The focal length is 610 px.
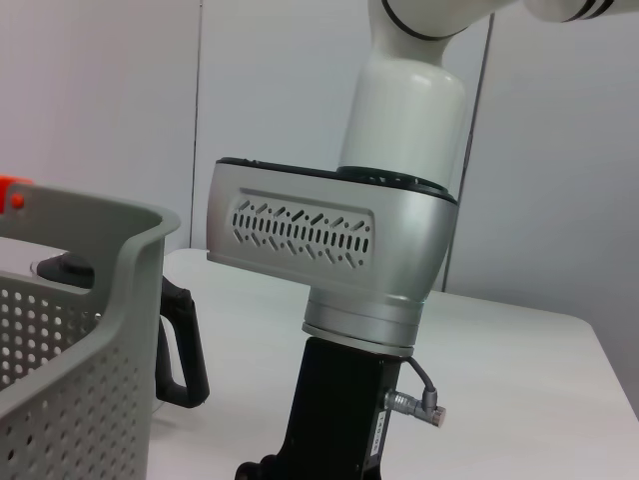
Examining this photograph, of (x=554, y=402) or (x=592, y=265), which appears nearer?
(x=554, y=402)

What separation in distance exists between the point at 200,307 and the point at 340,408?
458 mm

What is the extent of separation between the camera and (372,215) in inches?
9.83

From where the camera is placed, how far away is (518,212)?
81.5 centimetres

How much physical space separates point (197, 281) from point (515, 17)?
20.47 inches

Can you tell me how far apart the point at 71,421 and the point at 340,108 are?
0.647 meters

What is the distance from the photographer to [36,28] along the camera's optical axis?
0.567 meters

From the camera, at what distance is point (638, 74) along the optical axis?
0.748m

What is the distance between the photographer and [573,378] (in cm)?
63.2

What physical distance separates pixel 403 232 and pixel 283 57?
648 mm

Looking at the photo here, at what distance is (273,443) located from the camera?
46.8 cm

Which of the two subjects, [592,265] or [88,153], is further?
[592,265]

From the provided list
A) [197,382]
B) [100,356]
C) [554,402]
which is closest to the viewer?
[100,356]

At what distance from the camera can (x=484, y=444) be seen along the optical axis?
49.8cm

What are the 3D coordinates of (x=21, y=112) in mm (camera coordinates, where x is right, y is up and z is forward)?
(-269, 121, 568)

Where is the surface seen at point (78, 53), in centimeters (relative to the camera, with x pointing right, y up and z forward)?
(-24.1, 19.5, 63.1)

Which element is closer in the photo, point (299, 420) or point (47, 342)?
point (299, 420)

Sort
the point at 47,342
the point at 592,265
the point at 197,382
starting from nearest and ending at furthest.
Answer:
the point at 47,342
the point at 197,382
the point at 592,265

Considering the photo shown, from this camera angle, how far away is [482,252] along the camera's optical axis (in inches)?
32.95

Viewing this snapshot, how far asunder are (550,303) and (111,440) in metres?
0.679

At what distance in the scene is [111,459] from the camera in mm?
304

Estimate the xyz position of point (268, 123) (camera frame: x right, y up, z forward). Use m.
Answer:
(-0.064, 0.170, 0.864)

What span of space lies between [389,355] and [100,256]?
194 mm
